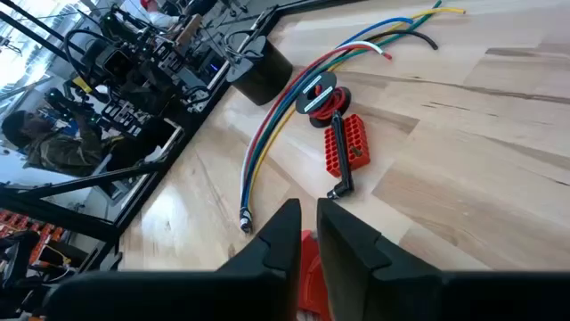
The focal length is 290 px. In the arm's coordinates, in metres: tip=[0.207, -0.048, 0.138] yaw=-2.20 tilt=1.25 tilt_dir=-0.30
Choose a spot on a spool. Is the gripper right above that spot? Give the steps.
Spool: pixel (260, 72)
Going straight down, the gripper lands at: (456, 299)
Error right in the picture ≈ -0.151 m
Error up in the picture ≈ 0.384 m
Picture right, in the arm's axes = (cos(yaw), sin(yaw)) = (cos(-2.20), sin(-2.20)) = (-0.589, -0.808)
Picture up, in the arm's axes = (-sin(yaw), cos(yaw)) = (0.808, -0.589)
Move = error right * picture right + error up * picture up = -0.151 * (-0.589, -0.808) + 0.384 * (0.808, -0.589) = (0.399, -0.104) m
Goal = tip + move = (0.207, -0.048) + (0.399, -0.104) = (0.606, -0.152) m
Length of the move = sqrt(0.399^2 + (-0.104)^2) = 0.412 m
Lined up (within 0.02 m)? 0.412 >= 0.02, so no
